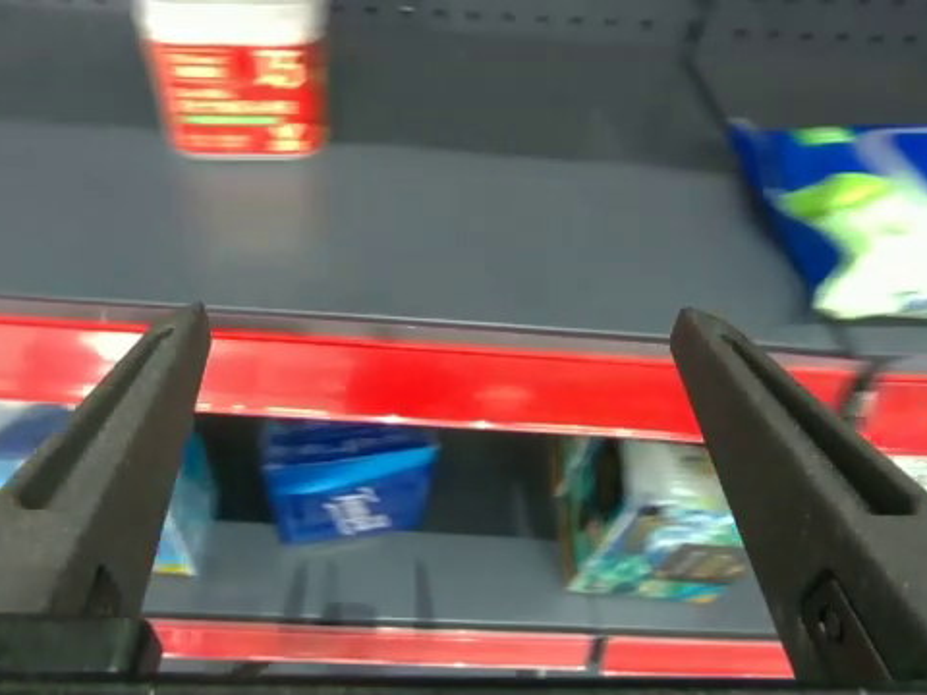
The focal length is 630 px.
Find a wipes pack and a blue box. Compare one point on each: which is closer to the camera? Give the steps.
Wipes pack: at (887, 195), depth ≈ 28.6 cm
Blue box: at (346, 472), depth ≈ 55.0 cm
Comparison: 28.6 < 55.0
Closer to the camera: wipes pack
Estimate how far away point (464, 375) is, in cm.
28.2
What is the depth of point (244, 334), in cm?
27.6
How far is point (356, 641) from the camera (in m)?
0.605
